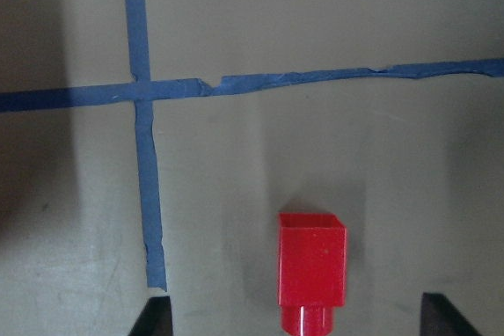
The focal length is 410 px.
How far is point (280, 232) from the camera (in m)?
0.19
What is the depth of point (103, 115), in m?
0.21
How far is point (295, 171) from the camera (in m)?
0.21
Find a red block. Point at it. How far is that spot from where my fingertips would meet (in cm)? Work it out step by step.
Where the fingertips would meet: pixel (294, 306), depth ≈ 16.0 cm
Red block: pixel (311, 253), depth ≈ 18.5 cm
Forward = object depth - fingertip depth = 18.5 - 16.0 = 2.5 cm
Right of the fingertips ≈ 0.9 cm
Down from the fingertips ≈ -1.5 cm
Total distance = sqrt(forward^2 + right^2 + down^2) = sqrt(2.5^2 + 0.9^2 + (-1.5)^2) = 3.1 cm
